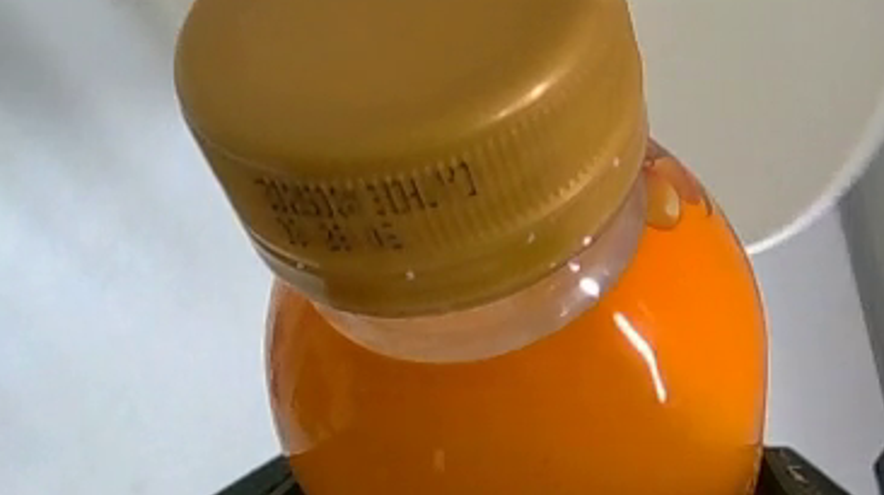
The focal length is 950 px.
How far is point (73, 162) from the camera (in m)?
0.374
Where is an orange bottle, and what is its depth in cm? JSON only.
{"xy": [515, 339], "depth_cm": 9.3}
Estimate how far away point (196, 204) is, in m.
0.411
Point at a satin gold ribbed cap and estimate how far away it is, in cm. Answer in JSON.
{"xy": [409, 71], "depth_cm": 7.3}
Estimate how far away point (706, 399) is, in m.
0.109
